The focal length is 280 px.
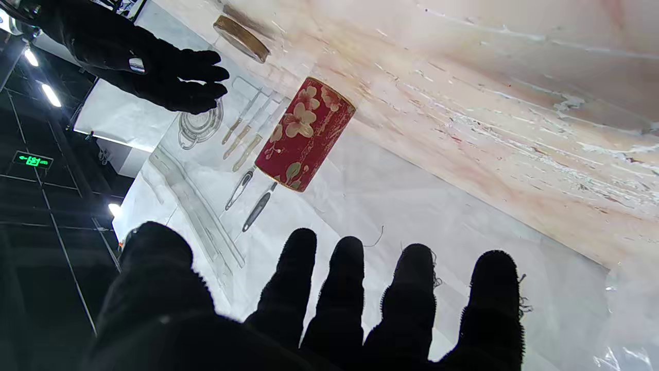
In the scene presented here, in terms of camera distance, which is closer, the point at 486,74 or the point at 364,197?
the point at 486,74

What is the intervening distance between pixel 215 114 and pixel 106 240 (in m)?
2.50

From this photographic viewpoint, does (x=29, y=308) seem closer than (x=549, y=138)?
No

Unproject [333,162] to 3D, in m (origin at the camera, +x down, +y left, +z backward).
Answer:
(-0.079, -0.012, -0.739)

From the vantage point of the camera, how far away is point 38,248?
2.31m

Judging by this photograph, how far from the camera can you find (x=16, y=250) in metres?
2.20

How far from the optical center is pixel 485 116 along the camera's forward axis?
21.0 cm

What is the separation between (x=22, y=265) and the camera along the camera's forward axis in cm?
212.5

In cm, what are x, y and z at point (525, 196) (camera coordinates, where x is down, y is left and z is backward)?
(0.4, -24.0, -34.2)

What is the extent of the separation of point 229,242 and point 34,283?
233.6 cm

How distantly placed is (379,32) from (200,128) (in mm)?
1056

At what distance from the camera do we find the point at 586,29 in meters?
0.10

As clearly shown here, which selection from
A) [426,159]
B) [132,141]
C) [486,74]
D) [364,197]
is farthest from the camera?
[132,141]

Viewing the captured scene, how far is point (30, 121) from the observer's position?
126.97 inches

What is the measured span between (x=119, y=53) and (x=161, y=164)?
97.5cm

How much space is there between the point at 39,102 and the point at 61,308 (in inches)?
115.48

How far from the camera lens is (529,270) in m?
0.48

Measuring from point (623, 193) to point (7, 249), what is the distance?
340.9cm

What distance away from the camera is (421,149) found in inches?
17.68

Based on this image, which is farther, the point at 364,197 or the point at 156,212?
the point at 156,212

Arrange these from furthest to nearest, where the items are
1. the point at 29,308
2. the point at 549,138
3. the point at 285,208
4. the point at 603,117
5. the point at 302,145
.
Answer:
the point at 29,308, the point at 285,208, the point at 302,145, the point at 549,138, the point at 603,117

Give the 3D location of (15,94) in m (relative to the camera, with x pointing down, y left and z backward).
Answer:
(-1.193, 3.798, -3.324)

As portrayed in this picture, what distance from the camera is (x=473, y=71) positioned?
16.8cm
